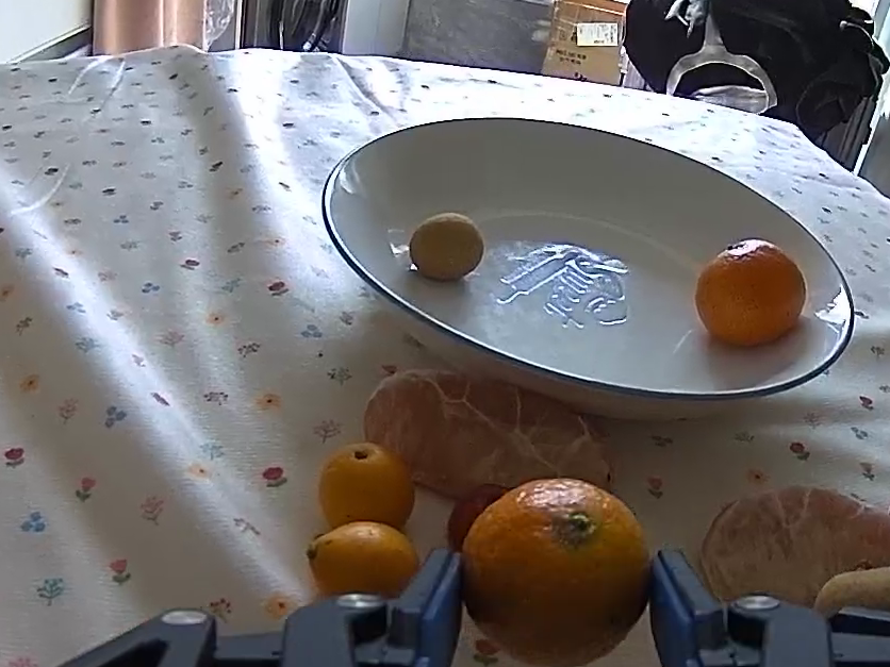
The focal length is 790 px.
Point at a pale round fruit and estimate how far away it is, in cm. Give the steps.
Pixel: (447, 244)
Edge pixels: (409, 247), (483, 247)
Size in pixels = 483 - 409 = 74 px
Actual size ≈ 2.9 cm
Distance from the camera = focal length × actual size / size in pixels = 790 × 2.9 / 74 = 31.0 cm
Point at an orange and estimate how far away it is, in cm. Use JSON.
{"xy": [554, 561], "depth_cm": 13.7}
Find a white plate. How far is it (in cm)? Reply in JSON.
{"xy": [600, 229], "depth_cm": 36.5}
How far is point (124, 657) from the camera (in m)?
0.082
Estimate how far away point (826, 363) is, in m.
0.258
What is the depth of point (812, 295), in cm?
31.4
